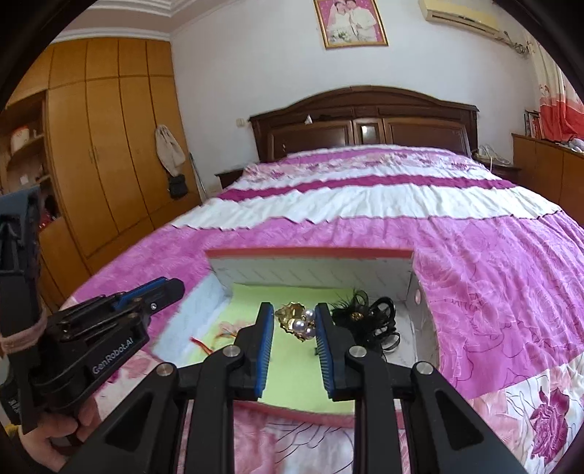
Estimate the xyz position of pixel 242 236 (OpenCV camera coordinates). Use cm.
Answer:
(-10.9, -3.6, 47.5)

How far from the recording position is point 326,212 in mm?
557

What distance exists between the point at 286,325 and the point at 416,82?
2.078 meters

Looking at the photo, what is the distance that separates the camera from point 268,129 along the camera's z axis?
1.788 m

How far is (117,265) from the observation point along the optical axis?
0.480 meters

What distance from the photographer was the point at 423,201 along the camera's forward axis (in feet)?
1.737

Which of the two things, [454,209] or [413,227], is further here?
[454,209]

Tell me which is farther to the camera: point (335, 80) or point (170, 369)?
point (335, 80)

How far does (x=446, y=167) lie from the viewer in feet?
2.968

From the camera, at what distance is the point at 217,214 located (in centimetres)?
73.3

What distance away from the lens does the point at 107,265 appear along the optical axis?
0.481m

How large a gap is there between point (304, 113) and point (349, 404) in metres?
1.981

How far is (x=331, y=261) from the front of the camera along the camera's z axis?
249mm

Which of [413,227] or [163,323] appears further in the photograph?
[413,227]

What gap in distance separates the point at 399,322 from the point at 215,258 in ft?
0.826

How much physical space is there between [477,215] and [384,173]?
1.676 ft

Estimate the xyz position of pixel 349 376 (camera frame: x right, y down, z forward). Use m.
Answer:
(0.020, 0.044, 0.070)
